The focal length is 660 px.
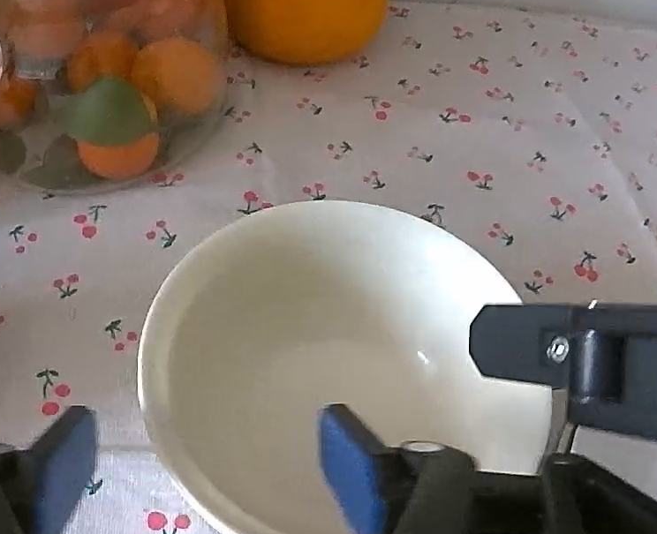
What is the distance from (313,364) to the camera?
0.224 metres

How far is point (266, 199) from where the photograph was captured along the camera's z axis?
290 millimetres

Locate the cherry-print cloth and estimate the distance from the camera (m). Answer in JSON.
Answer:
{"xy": [523, 126], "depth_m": 0.354}

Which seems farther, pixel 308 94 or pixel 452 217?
pixel 308 94

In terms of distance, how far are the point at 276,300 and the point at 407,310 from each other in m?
0.045

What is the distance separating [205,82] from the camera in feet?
0.970

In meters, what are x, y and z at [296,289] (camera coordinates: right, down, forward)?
(-0.011, 0.008, 0.216)

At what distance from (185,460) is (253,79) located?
0.240 metres

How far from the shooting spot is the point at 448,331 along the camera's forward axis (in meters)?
0.217

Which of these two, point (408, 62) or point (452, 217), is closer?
point (452, 217)

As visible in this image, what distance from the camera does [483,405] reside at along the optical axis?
0.658 feet

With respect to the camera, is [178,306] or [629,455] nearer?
[178,306]

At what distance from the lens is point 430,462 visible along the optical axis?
99 mm

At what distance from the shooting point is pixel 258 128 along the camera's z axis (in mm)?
318

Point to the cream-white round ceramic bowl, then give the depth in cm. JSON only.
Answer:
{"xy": [342, 373], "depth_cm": 22.5}

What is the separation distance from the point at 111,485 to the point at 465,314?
0.130m

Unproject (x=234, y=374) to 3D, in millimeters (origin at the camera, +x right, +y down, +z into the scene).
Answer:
(-29, 34, 204)

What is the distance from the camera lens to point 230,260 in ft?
0.652

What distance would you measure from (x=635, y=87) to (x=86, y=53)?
1.167 feet
